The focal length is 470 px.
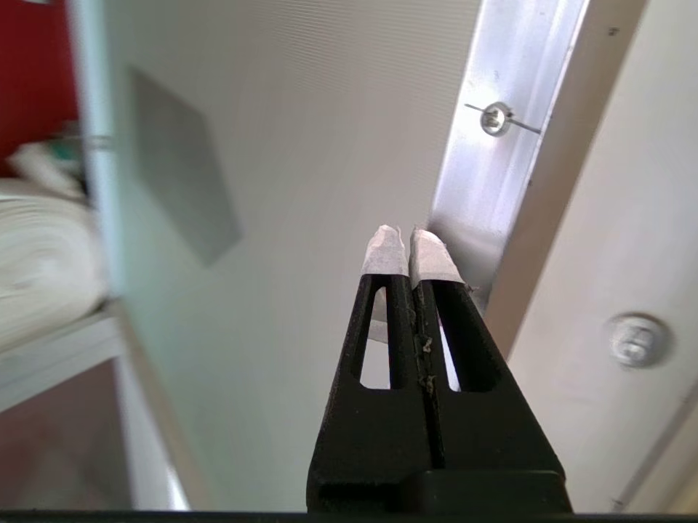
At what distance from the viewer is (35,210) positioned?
0.605 meters

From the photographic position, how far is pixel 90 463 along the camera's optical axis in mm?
808

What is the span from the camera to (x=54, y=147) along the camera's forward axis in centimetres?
65.4

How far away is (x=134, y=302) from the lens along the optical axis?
2.232 ft

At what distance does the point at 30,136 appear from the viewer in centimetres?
68.1

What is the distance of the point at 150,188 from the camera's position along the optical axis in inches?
21.99

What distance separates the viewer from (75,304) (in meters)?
0.695

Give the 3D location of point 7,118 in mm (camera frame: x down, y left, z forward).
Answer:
(-194, 463, 652)

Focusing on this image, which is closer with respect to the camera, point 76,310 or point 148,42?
point 148,42

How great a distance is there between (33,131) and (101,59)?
203mm

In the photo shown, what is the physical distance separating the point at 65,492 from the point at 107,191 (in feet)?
1.705

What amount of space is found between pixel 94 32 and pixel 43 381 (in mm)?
470

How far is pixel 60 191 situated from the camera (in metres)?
0.637

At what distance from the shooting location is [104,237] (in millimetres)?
666

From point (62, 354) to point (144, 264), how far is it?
0.656 feet

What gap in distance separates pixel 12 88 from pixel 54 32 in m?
0.095

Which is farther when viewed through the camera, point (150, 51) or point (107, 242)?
point (107, 242)

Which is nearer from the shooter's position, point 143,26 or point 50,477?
point 143,26

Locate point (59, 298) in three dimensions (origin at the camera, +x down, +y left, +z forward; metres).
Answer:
(0.051, 0.407, 0.672)

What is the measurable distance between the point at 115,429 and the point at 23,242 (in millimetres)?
380

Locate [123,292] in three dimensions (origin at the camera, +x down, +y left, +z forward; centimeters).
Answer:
(4.5, 32.9, 69.9)
